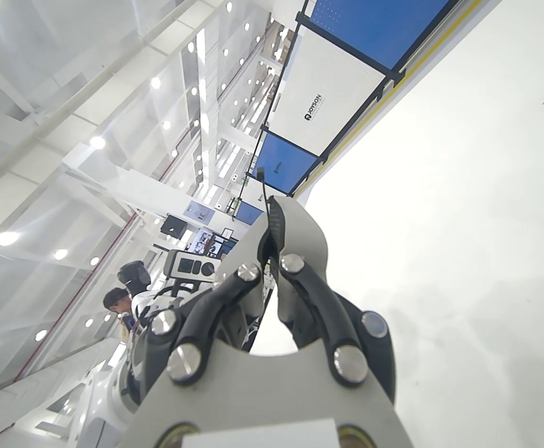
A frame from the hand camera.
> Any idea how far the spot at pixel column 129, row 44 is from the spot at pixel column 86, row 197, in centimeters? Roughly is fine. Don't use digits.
Four hundred seven centimetres.
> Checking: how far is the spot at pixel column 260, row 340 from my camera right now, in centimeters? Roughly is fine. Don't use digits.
Fifty-four centimetres.
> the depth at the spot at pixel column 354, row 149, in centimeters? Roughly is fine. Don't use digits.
Fifty-two centimetres.
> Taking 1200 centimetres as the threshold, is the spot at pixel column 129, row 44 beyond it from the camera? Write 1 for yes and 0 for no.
0
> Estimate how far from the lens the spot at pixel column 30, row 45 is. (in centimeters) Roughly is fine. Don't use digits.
Three hundred seventy centimetres.
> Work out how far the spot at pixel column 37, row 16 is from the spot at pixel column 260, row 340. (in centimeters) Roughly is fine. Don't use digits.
Six hundred forty-one centimetres.
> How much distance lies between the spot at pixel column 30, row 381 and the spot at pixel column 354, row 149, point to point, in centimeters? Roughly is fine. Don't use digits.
Eight hundred sixty-three centimetres.
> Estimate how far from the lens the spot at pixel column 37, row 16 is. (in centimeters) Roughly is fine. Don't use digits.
Three hundred fifty-seven centimetres.
